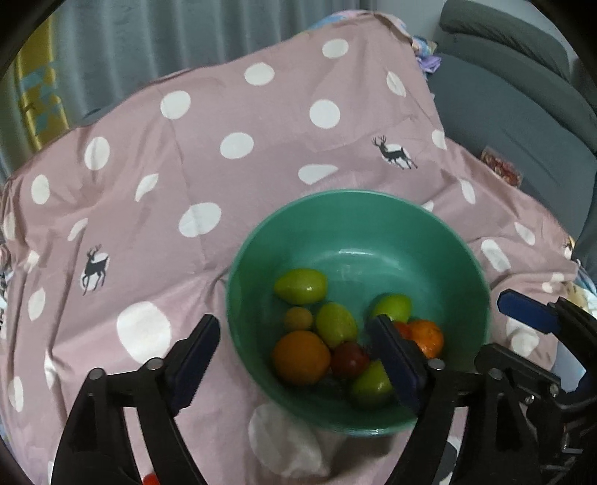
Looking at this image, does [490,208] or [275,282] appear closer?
[275,282]

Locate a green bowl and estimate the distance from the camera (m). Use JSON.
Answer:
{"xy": [372, 231], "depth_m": 0.236}

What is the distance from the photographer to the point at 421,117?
0.42 m

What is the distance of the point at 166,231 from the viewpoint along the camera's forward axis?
0.979 feet

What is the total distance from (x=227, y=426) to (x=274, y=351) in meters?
0.08

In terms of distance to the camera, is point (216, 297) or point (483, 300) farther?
point (216, 297)

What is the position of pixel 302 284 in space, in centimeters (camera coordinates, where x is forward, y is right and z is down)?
(20.8, 0.6, 2.7)

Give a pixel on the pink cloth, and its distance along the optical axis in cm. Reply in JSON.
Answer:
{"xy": [224, 186], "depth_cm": 35.4}

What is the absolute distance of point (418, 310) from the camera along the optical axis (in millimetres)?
210

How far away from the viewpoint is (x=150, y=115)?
1.131ft

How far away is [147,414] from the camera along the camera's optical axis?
0.04 metres

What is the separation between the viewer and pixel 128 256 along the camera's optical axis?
27.1cm

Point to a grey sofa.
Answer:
(523, 112)

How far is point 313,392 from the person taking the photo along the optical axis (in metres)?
0.16

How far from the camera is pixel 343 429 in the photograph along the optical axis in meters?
0.09

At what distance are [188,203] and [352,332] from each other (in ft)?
0.99

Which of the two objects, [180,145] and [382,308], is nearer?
[382,308]

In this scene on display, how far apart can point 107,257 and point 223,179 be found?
23.7cm

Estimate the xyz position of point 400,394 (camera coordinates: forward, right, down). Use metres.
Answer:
(0.070, 0.040, 0.053)

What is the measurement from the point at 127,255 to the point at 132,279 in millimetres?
53
